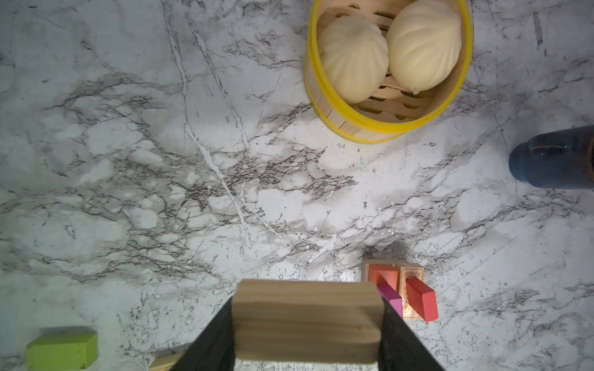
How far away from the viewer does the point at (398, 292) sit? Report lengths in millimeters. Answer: The point at (398, 292) sits about 248 mm away.
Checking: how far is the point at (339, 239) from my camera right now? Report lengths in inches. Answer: Roughly 10.5 in.
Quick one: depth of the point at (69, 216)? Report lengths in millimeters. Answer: About 236 mm.
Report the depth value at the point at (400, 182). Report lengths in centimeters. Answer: Approximately 27.1 cm.
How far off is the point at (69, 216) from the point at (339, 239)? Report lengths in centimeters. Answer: I get 31.7 cm.
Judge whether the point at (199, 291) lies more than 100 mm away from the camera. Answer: yep
